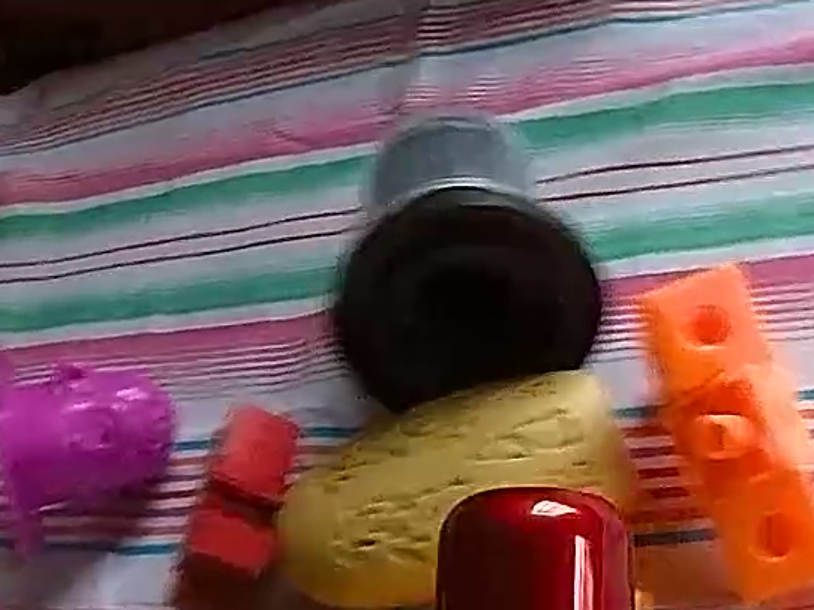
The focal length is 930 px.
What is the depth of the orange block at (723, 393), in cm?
16.5
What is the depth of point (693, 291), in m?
0.164
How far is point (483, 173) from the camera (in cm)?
19.5
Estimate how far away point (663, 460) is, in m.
0.191
